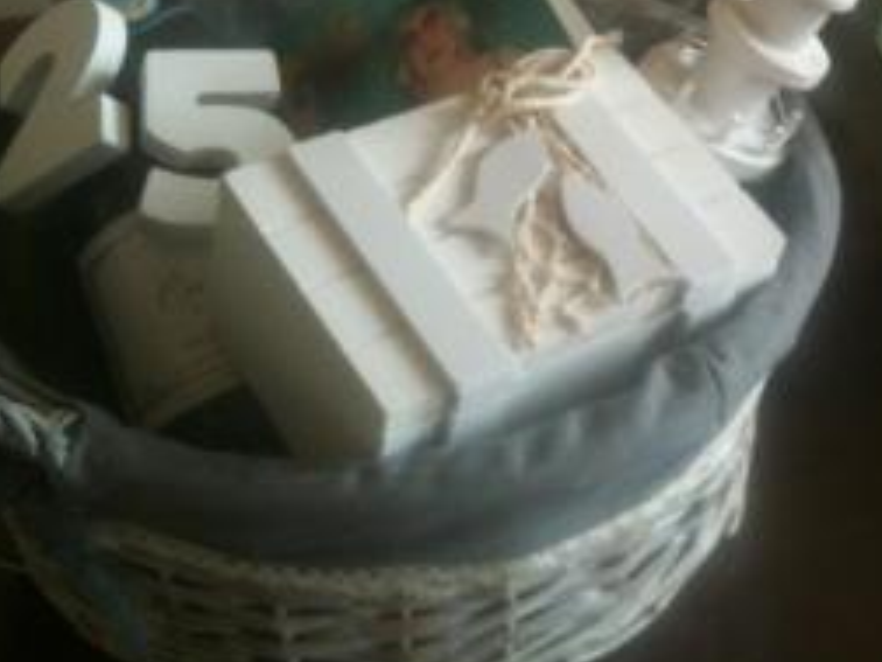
(1) How far away from the viewer does the spot at (554, 309) sit? Tell me briefly.
Solution: Somewhere near 96.3 cm.
(2) Given the gray fabric basket liner and the wine bottle at (106, 197), return the one closer to the camera. Answer in a sentence.
Solution: The gray fabric basket liner is closer to the camera.
(3) i need the depth for the card with photo image at (425, 12)
Answer in a sentence.
Solution: The camera is 114.5 cm from the card with photo image at (425, 12).
